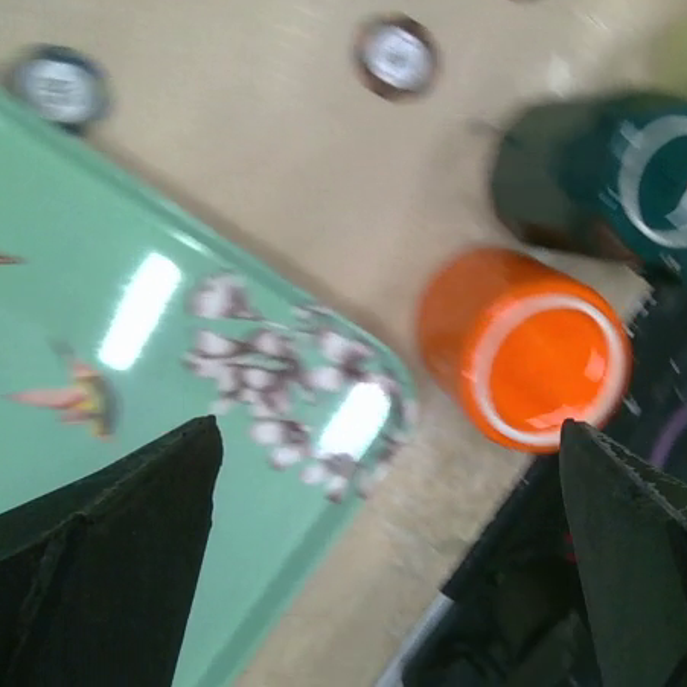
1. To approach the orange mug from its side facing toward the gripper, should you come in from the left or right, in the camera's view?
Left
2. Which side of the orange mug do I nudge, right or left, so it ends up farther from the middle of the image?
Left
